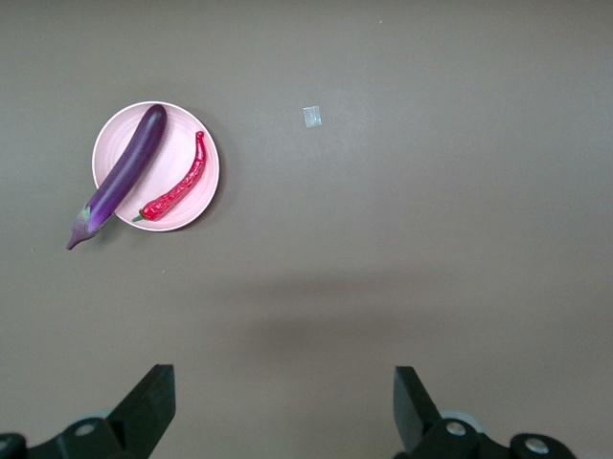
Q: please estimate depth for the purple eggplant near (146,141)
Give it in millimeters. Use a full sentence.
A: The purple eggplant near (146,141) lies at roughly 553 mm from the camera.
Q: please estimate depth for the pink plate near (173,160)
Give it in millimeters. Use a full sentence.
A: The pink plate near (173,160) lies at roughly 588 mm from the camera.
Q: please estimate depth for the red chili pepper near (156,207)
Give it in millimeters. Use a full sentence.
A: The red chili pepper near (156,207) lies at roughly 580 mm from the camera.
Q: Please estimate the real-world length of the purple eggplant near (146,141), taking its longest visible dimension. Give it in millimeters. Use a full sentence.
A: The longest visible dimension of the purple eggplant near (146,141) is 240 mm.
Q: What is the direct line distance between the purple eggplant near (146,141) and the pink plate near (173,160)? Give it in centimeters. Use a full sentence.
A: The Euclidean distance from the purple eggplant near (146,141) to the pink plate near (173,160) measures 5.1 cm.
